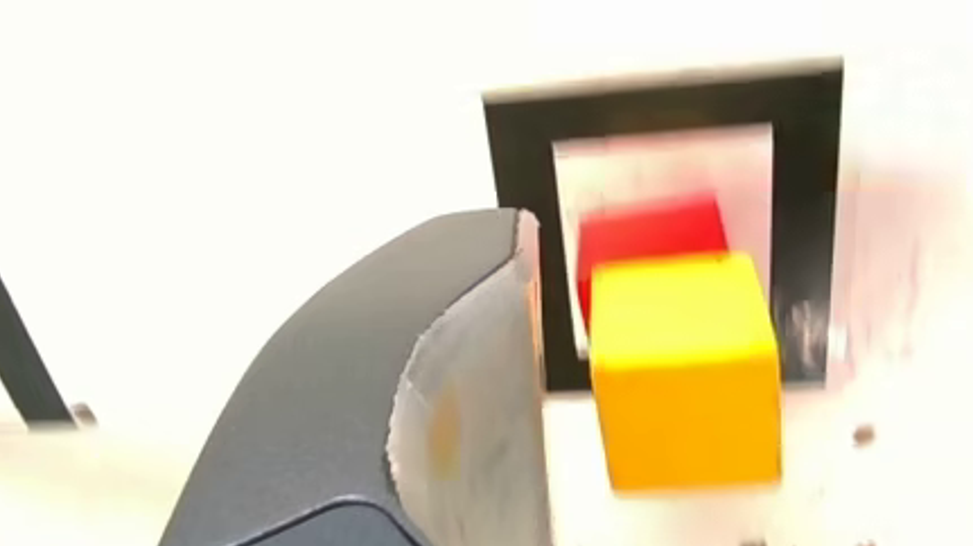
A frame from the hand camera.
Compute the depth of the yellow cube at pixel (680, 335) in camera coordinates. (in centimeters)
20.1 cm
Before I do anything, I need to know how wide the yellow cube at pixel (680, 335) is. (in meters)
0.041 m
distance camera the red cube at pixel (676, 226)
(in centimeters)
24.9 cm
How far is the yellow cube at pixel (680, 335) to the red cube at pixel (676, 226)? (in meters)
0.056 m
